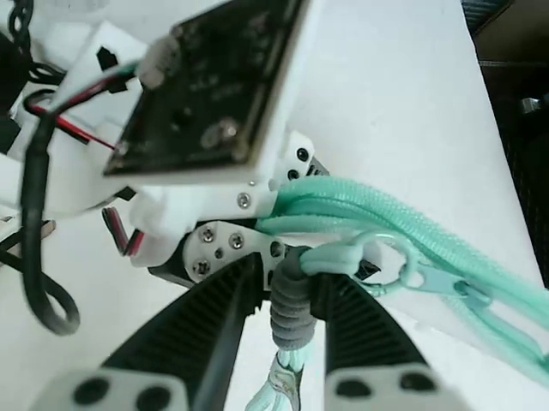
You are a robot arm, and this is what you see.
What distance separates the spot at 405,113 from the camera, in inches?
Around 15.2 inches.
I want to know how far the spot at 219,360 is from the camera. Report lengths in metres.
The depth is 0.090 metres.
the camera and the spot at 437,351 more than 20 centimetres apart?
yes
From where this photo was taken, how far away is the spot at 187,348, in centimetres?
About 8.8 centimetres.
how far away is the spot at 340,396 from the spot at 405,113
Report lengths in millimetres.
356 millimetres or so.
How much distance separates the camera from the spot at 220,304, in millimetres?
That's 104 millimetres.
